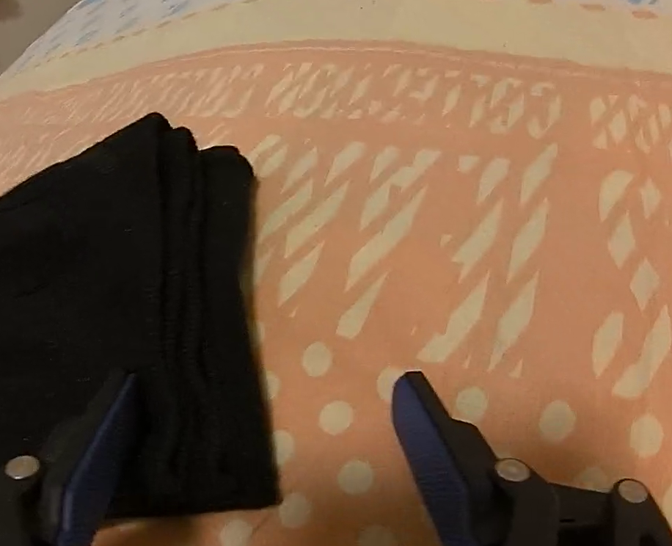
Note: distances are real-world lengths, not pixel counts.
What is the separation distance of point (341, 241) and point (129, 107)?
0.195m

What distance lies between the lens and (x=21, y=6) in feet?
3.332

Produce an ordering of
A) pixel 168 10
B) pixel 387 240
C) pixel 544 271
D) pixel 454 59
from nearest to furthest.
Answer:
1. pixel 544 271
2. pixel 387 240
3. pixel 454 59
4. pixel 168 10

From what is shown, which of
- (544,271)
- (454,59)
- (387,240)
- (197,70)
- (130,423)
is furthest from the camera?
(197,70)

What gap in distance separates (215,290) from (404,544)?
0.308 ft

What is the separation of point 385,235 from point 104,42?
0.390 m

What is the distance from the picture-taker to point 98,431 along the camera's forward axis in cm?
8.2

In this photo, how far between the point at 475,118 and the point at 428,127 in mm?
20

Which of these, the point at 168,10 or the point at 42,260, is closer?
the point at 42,260

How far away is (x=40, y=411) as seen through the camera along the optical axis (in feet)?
0.390

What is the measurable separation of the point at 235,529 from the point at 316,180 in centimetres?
12.7

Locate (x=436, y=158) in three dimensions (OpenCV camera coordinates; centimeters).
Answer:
(3.8, -4.2, 16.4)

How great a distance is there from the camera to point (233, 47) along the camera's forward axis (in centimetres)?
25.8

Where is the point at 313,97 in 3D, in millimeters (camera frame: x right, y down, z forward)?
(-9, -84, 204)

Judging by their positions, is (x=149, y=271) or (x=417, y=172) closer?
(x=149, y=271)

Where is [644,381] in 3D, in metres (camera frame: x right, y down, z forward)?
(0.083, 0.029, 0.096)

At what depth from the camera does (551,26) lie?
0.192 meters

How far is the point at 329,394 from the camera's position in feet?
0.416

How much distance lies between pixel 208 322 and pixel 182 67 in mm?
212

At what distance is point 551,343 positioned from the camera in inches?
4.47

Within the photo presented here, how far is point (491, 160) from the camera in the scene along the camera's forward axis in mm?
156

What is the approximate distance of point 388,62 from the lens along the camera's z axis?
20.4 centimetres
